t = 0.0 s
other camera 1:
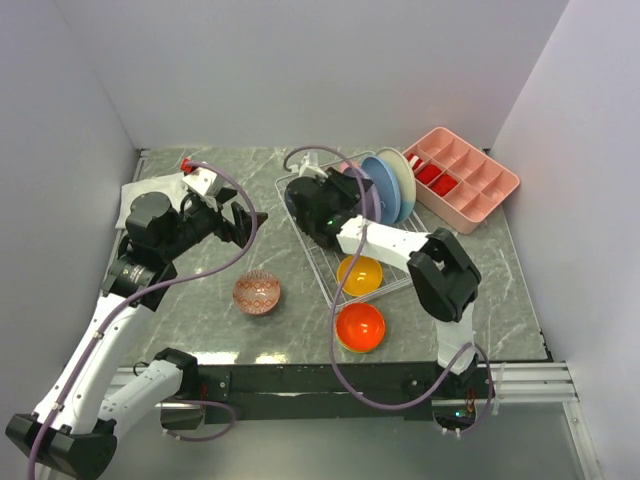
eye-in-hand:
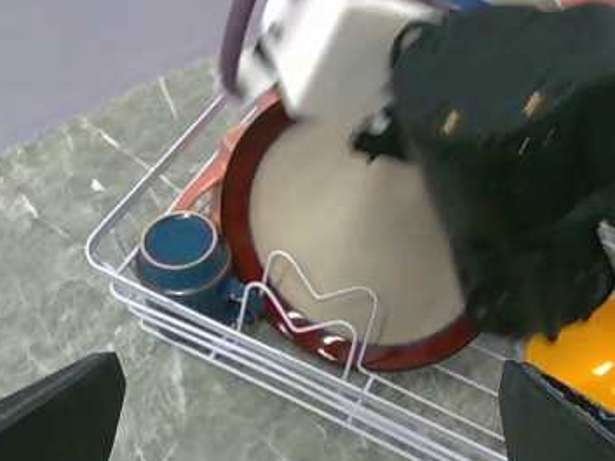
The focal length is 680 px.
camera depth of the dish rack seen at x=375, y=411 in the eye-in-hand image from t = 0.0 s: 48.9 centimeters
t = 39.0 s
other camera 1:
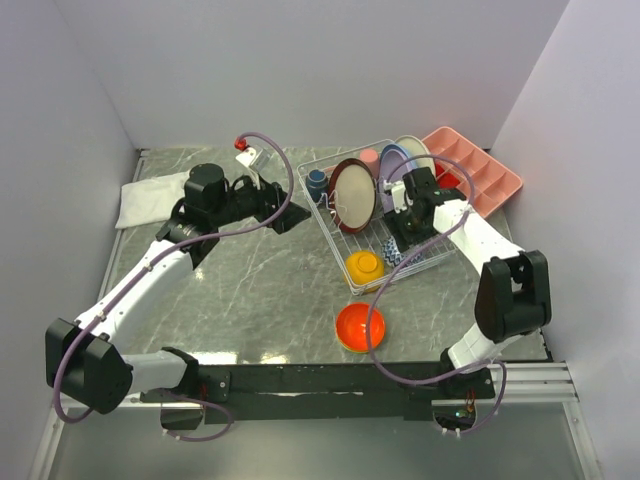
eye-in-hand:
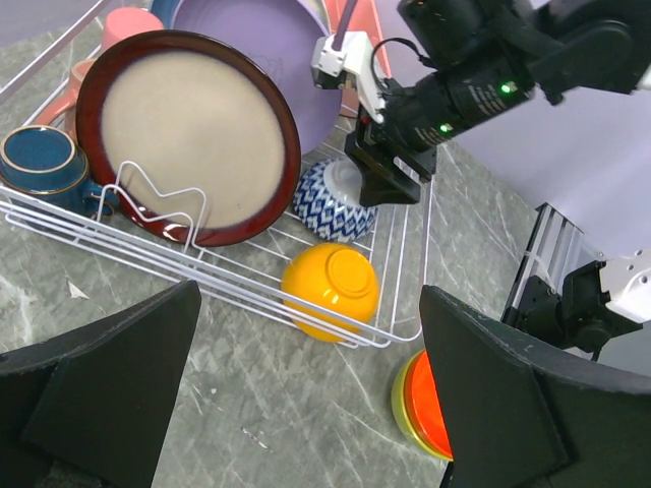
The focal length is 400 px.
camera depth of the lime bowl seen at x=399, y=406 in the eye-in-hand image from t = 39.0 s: 39.7 centimeters
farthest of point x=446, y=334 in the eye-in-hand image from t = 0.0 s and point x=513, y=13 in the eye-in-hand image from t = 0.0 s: point x=446, y=334 in the eye-in-hand image from t = 0.0 s
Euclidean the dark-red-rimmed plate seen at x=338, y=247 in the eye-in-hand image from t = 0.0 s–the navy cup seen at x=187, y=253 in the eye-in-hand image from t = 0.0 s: 10.5 centimeters
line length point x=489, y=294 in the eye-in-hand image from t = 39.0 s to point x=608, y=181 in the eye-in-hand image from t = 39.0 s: 31.1 centimeters
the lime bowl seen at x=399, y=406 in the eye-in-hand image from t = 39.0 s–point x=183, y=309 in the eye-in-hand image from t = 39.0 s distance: 32.2 centimeters
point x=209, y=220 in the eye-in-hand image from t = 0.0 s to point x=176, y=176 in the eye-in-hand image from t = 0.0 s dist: 14.3 centimeters
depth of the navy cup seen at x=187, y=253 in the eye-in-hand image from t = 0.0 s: 44.7 centimeters
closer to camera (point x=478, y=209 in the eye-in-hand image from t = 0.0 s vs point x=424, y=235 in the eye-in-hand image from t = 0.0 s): point x=478, y=209 in the eye-in-hand image from t = 0.0 s
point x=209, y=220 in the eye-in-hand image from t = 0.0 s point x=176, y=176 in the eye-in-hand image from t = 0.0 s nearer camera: point x=209, y=220 in the eye-in-hand image from t = 0.0 s
